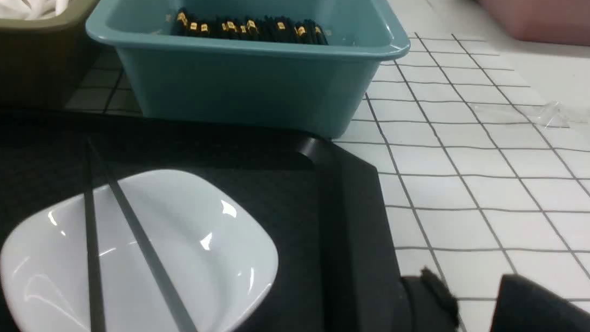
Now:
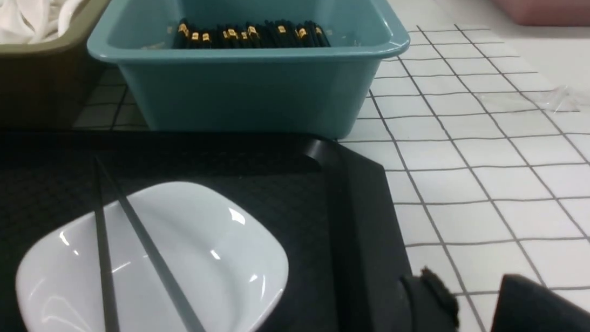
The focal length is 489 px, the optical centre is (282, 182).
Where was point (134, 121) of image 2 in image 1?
[127, 106]
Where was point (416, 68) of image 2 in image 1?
[413, 74]
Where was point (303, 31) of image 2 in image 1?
[302, 29]
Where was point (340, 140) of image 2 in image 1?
[335, 140]
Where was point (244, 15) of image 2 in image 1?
[244, 9]
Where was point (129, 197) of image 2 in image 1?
[120, 182]
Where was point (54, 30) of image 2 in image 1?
[52, 9]
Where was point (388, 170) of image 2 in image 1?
[380, 173]
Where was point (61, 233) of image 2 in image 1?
[49, 213]
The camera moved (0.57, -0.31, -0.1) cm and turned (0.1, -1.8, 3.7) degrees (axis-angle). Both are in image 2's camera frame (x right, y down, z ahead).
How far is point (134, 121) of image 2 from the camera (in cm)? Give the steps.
Match in image 1: (127, 106)
Lens distortion: small
With the camera's turn undone = (127, 106) rotated by (-0.1, 1.8, -3.7) degrees = (139, 117)
Disparity in x = 139 − 134 = 5 px, too small to triangulate
Depth by eye ≈ 43.4 cm
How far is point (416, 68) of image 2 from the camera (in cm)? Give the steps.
Match in image 1: (413, 74)
Lens distortion: small
With the camera's turn undone = (413, 74) rotated by (-0.1, 1.8, -3.7) degrees = (422, 65)
Disparity in x = 422 − 416 = 6 px, too small to triangulate
Depth by eye ≈ 51.7 cm
